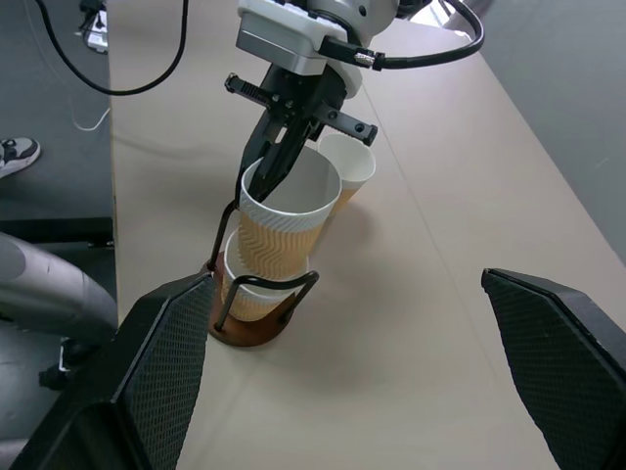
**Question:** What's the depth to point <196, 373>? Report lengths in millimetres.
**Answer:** Around 88 millimetres

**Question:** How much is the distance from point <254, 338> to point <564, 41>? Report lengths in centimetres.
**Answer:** Around 97.7 centimetres

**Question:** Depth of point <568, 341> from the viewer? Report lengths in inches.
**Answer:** Around 2.8 inches

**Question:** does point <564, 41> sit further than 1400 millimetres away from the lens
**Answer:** No

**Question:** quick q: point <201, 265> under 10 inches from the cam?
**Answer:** No

